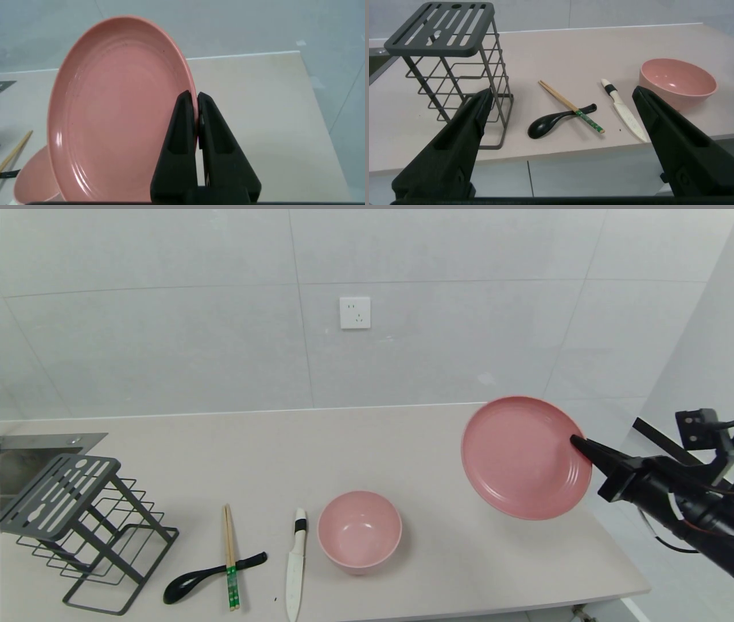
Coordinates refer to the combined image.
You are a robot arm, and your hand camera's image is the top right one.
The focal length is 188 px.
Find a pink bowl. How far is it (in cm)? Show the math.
Location: (677, 80)
Opposite edges: (647, 61), (704, 99)
Span in pixels = sqrt((704 - 647)^2 + (99 - 61)^2) = 69 px
Real span: about 15.0 cm
Distance = focal length * real span / span in pixels = 188 * 15.0 / 69 = 40.9 cm
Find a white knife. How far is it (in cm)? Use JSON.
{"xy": [623, 109], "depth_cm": 40.5}
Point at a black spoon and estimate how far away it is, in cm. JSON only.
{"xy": [555, 121], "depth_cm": 36.4}
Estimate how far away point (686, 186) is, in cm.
8.0
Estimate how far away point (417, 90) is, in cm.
47.3
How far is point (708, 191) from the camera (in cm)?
6.8
